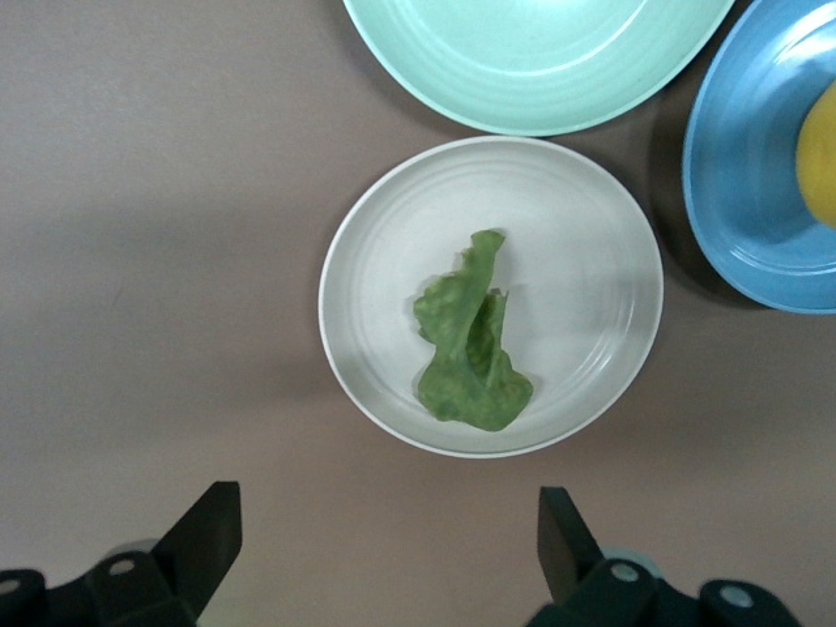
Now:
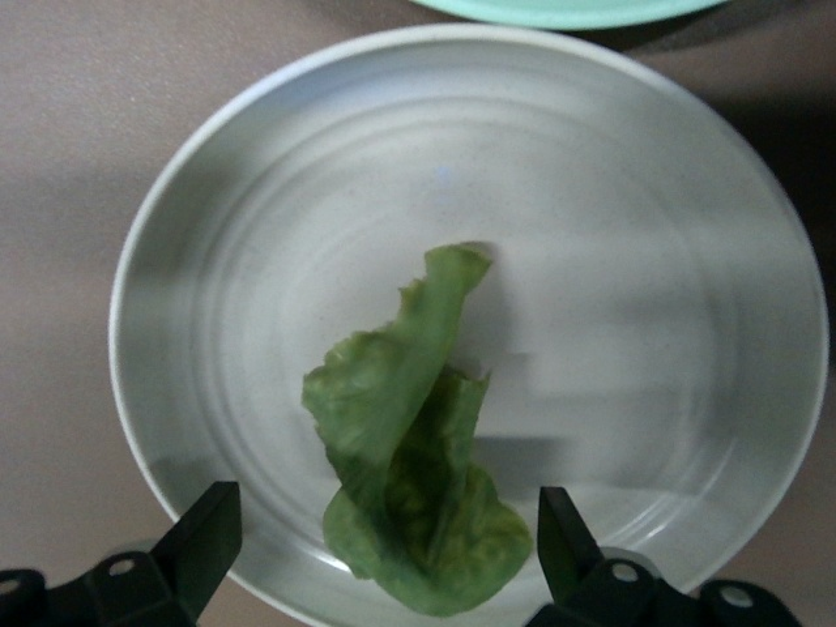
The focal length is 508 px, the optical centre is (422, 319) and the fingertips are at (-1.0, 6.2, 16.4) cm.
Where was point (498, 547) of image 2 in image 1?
[516, 388]
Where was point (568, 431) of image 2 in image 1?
[547, 322]
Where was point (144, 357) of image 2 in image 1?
[329, 299]
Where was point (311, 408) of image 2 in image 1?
[418, 317]
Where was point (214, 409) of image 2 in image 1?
[356, 327]
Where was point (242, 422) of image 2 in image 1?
[370, 335]
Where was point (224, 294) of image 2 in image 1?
[365, 264]
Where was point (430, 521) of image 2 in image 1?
[486, 365]
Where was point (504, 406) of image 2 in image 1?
[514, 312]
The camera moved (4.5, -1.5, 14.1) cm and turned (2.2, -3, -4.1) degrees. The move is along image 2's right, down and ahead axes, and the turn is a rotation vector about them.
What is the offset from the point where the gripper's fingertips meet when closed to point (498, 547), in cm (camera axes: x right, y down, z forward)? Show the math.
Same point in image 1: (516, 388)
Lens distortion: small
Corrected for the turn = (516, 388) rotated by (-2.2, 3, 4.1) degrees = (538, 416)
Disparity in y = 416 - 547 = -131 px
Pixels from centre = 416 - 319 = 97 px
Depth = (focal length × move down - pixels from centre × move ahead) / disparity = (508 × (-1.5) - 97 × 14.1) / (-131) = (-762 - 1367.7) / (-131) = -2129.7 / (-131) = 16.3 cm
Right of the camera = (x - centre x) × depth / focal length = (498 - 422) × 16.3 / 508 = 2.4 cm
Down from the camera = (y - centre y) × depth / focal length = (547 - 319) × 16.3 / 508 = 7.3 cm
Offset = (right, down, depth) - fingertips = (2.4, 7.3, 16.3) - (-1.0, 6.2, 16.4) = (3.4, 1.1, -0.1) cm
Is that point where the fingertips would close? maybe
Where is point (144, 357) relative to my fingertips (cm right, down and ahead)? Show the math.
Same point in image 1: (329, 299)
Lens distortion: small
Corrected for the turn = (329, 299) rotated by (-2.2, 3, 4.1) degrees = (357, 313)
Disparity in x = 357 - 144 = 213 px
Pixels from centre = 357 - 422 = -65 px
Depth = (focal length × move right - pixels from centre × move ahead) / disparity = (508 × 4.5 - (-65) × 14.1) / 213 = (2286 - (-916.5)) / 213 = 3202.5 / 213 = 15.0 cm
Right of the camera = (x - centre x) × depth / focal length = (144 - 422) × 15.0 / 508 = -8.2 cm
Down from the camera = (y - centre y) × depth / focal length = (357 - 319) × 15.0 / 508 = 1.1 cm
Offset = (right, down, depth) - fingertips = (-8.2, 1.1, 15.0) - (-1.0, 6.2, 16.4) = (-7.2, -5.1, -1.4) cm
Is that point where the fingertips would close? no
